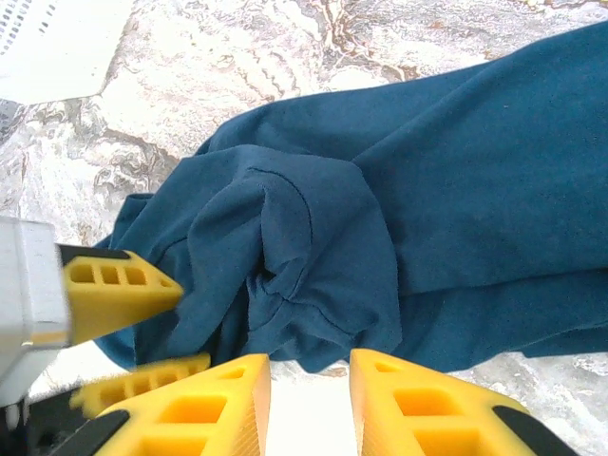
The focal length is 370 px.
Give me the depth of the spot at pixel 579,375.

The spot at pixel 579,375 sits about 17.1 centimeters away.

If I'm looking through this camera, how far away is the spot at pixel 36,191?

47.4 centimeters or so.

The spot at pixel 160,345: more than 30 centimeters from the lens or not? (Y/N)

N

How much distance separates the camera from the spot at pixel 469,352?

It's roughly 17.4 centimeters from the lens.

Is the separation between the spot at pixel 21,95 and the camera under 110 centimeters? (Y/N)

Y

